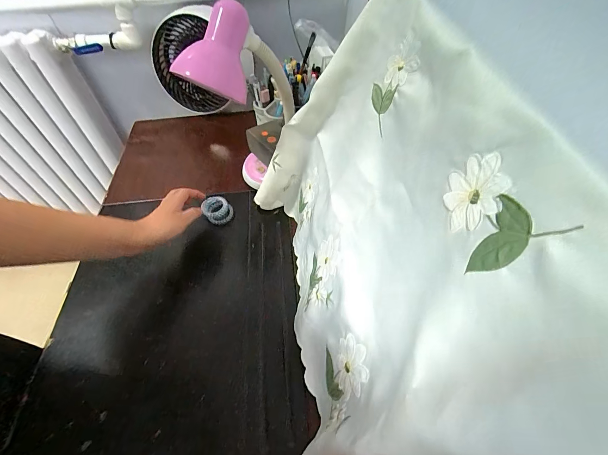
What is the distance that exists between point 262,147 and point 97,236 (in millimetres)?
365

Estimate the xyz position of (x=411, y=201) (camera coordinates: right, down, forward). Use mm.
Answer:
(110, -27, 317)

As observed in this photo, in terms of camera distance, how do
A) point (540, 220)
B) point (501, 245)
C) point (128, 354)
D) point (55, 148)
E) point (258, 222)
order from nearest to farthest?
point (540, 220) → point (501, 245) → point (128, 354) → point (258, 222) → point (55, 148)

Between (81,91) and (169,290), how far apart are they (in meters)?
0.735

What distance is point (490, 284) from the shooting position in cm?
21.1

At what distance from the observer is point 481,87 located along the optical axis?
244mm

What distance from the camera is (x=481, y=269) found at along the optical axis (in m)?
0.219

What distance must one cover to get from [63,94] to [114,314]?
71.2 cm

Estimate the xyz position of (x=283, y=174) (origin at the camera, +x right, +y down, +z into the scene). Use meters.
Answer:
(-0.037, -0.098, 0.567)

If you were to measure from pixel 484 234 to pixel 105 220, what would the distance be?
0.450 meters

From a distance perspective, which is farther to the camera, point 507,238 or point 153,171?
point 153,171

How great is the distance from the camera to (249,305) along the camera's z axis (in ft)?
1.952

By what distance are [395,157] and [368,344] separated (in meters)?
0.208

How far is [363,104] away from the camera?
441 mm

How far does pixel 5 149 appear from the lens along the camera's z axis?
0.974m

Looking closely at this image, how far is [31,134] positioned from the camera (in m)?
0.951

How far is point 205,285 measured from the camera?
601 mm

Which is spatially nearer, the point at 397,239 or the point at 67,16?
the point at 397,239

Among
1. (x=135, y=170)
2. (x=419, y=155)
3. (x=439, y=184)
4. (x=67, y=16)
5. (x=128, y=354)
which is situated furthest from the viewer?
(x=135, y=170)

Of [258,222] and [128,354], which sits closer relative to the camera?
[128,354]

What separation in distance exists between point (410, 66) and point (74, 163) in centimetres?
113.9

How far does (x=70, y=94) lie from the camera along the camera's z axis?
0.871m

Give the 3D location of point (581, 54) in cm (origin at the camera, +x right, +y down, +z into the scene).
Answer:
(66.7, -41.8, 74.5)
